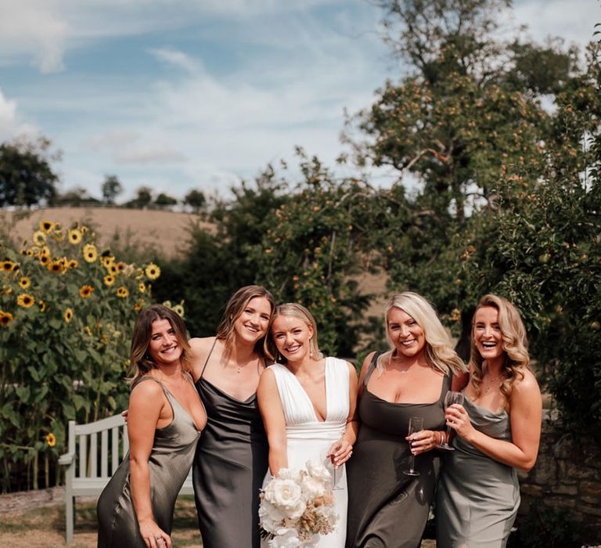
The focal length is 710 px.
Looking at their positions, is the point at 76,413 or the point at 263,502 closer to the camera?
the point at 263,502

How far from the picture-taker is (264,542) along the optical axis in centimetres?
352

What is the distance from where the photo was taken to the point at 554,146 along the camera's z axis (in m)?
8.01

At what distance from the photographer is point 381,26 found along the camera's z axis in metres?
14.0

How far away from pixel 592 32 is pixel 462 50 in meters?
7.67

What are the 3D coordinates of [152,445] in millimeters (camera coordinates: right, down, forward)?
(-707, 820, 3420)

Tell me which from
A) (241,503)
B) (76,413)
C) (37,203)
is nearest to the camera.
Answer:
(241,503)

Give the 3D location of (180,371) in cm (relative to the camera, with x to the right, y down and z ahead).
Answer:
(-62, 51, 370)

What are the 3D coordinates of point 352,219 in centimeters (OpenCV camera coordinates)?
(67, -70, 922)

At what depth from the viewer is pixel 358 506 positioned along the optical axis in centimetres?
358

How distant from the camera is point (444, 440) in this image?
340cm

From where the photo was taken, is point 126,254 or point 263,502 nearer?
point 263,502

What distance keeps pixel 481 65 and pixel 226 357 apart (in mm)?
10804

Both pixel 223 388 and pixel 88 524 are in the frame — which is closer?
pixel 223 388

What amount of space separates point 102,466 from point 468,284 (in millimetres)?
3779

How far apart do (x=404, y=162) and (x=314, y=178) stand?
7.12ft

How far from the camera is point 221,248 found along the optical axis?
621 inches

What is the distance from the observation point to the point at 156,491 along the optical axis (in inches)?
135

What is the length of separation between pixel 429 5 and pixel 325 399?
38.7 ft

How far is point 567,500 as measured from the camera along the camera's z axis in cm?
591

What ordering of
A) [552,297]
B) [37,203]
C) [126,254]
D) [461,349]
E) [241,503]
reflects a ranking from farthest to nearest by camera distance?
[37,203] > [126,254] > [461,349] > [552,297] > [241,503]

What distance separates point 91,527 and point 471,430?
4.71 meters

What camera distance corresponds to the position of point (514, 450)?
3.27m
